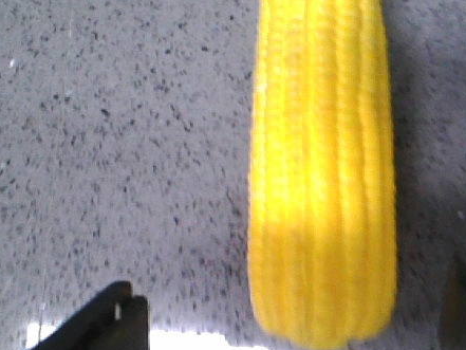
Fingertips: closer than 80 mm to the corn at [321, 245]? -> yes
